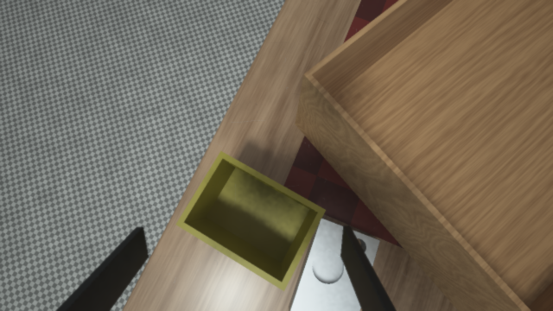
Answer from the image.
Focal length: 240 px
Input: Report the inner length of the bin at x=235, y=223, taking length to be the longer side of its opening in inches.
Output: 3.5
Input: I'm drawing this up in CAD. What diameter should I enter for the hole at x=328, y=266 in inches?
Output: 1.2
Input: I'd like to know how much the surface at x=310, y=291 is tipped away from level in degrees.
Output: 0
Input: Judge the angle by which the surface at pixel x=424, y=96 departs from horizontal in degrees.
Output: 0
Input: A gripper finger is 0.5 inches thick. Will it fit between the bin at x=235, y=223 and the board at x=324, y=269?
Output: no
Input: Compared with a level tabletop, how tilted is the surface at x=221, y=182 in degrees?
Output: 89
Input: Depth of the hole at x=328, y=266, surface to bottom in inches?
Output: 0.2
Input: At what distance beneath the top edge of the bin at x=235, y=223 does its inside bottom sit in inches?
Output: 2.3
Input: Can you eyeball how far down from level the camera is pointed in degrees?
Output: 79
